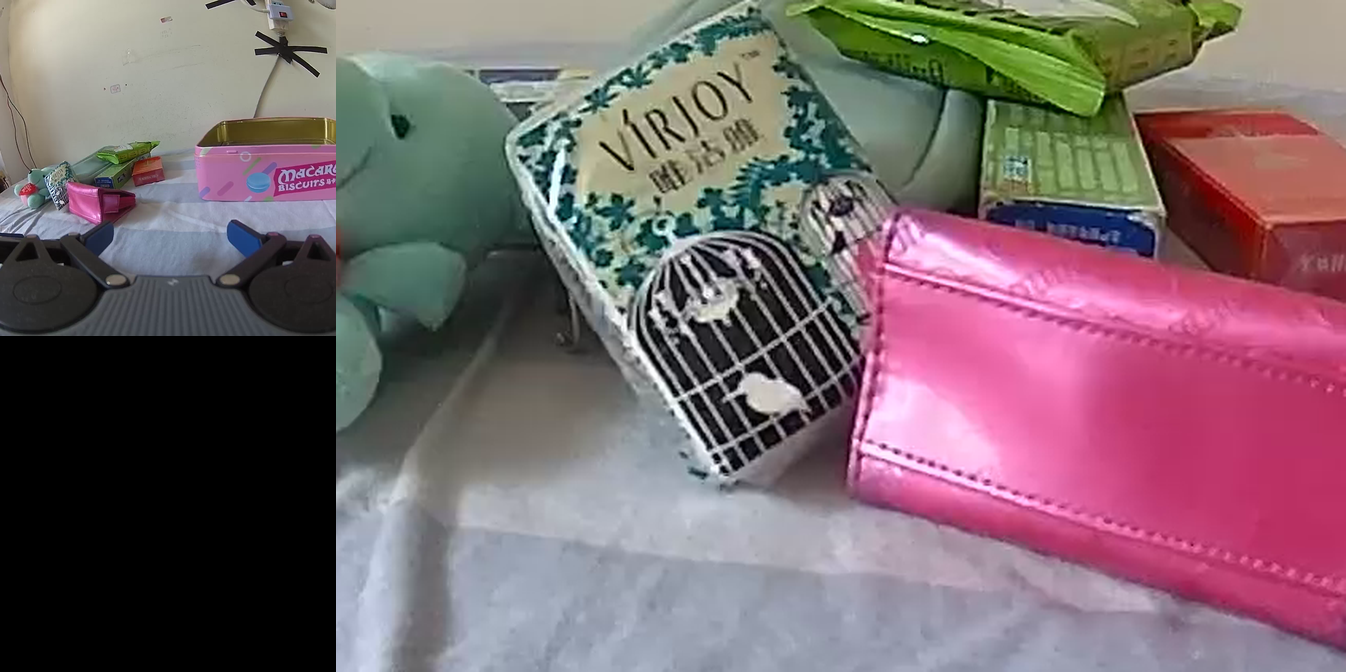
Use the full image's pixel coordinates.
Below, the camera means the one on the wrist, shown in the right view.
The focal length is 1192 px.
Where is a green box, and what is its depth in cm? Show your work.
Pixel: (1066, 174)
Edge pixels: (979, 166), (1155, 179)
Apparent size = √((1155 - 979)² + (179 - 166)²) = 176 px
True size ≈ 4.0 cm
Distance from the camera = focal length × true size / apparent size = 1192 × 4.0 / 176 = 27.1 cm
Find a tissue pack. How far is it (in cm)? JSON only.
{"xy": [703, 255], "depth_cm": 20.5}
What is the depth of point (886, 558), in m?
0.201
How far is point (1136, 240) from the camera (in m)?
0.246
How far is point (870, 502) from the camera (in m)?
0.211
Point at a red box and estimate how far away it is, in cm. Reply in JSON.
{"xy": [1299, 204], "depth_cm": 27.0}
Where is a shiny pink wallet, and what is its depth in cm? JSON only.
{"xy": [1156, 432], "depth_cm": 18.1}
